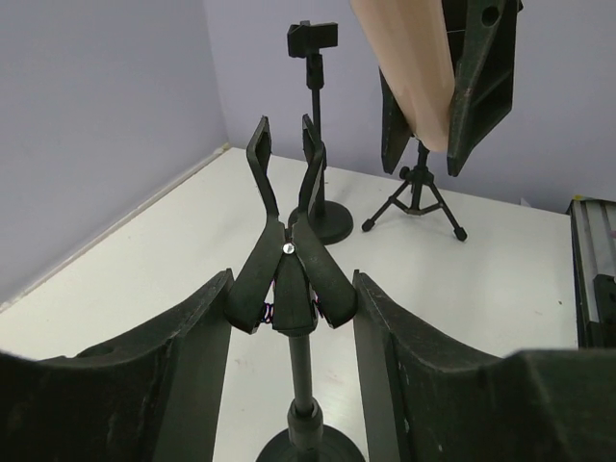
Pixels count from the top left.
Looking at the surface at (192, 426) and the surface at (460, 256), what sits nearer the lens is the surface at (192, 426).
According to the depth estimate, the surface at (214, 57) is 81.1 centimeters from the camera.
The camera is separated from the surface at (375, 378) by 9.1 centimeters.
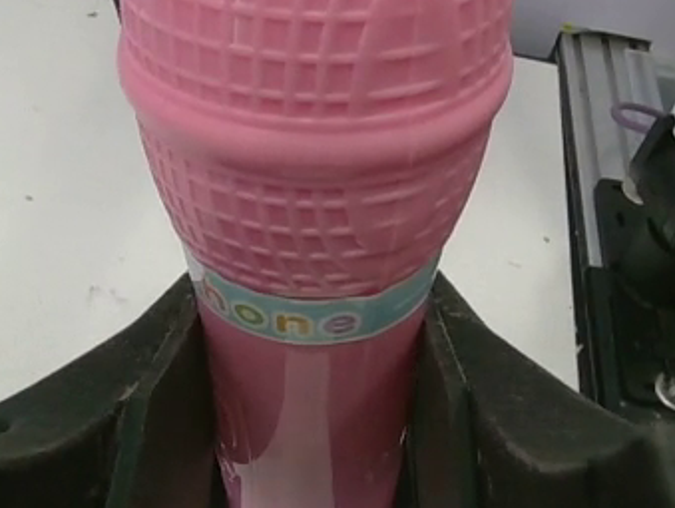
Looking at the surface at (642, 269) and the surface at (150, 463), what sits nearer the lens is the surface at (150, 463).
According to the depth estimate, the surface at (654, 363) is 52.6 centimeters from the camera.
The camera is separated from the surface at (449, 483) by 8.9 centimeters.
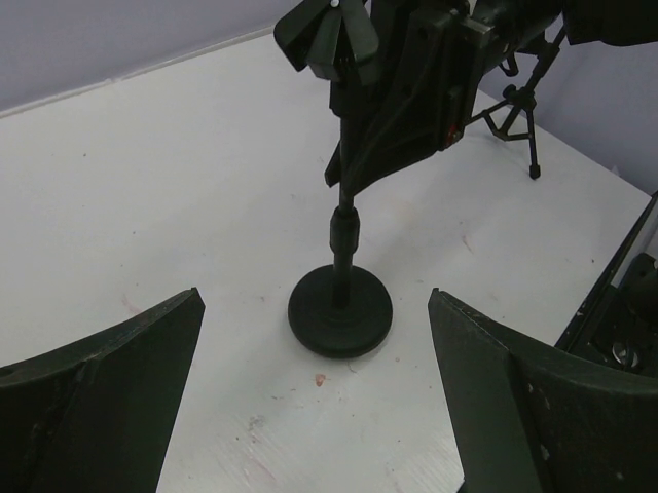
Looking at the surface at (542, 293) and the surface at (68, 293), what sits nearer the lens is the surface at (68, 293).
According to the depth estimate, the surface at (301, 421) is 37.6 centimeters from the camera.
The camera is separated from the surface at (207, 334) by 41.0 centimeters.
